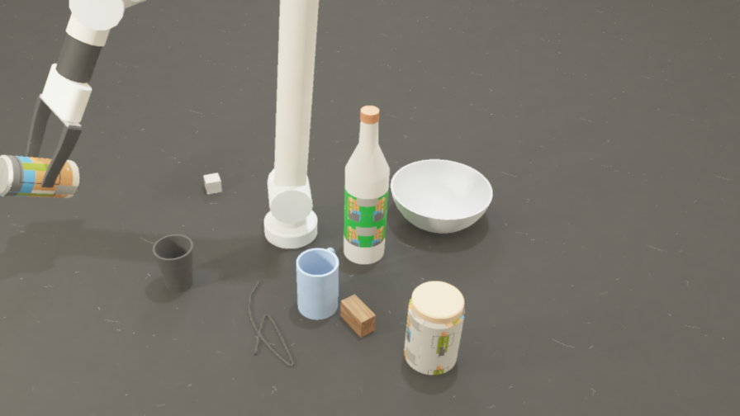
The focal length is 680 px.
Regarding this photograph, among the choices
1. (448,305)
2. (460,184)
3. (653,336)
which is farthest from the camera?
(460,184)

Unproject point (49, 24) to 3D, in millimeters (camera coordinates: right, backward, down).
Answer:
(-960, -2050, -551)

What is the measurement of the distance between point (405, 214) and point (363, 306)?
0.791ft

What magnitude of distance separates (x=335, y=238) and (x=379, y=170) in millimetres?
222

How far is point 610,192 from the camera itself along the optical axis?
4.821 ft

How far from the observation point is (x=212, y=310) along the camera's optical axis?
1153 millimetres

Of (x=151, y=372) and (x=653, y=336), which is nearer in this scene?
(x=151, y=372)

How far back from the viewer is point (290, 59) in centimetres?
107.4

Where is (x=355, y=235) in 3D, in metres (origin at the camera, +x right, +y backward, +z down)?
(-0.026, -1.222, 0.049)

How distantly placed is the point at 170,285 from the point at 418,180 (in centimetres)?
53.7

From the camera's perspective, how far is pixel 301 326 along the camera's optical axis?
44.58 inches

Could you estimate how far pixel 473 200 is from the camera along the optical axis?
1380 mm

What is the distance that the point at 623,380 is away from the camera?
1.068m

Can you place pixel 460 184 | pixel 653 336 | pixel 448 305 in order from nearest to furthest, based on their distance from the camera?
1. pixel 448 305
2. pixel 653 336
3. pixel 460 184

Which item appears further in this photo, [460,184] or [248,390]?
[460,184]

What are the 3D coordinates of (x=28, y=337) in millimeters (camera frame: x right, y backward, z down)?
(-545, -1092, 206)

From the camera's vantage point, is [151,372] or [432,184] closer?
[151,372]

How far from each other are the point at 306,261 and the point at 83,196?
0.549 meters

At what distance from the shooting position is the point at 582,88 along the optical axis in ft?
6.069

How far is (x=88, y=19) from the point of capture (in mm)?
1032

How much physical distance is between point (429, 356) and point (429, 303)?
0.089m

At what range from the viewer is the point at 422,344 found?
1.021 meters

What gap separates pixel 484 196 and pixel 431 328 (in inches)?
17.13
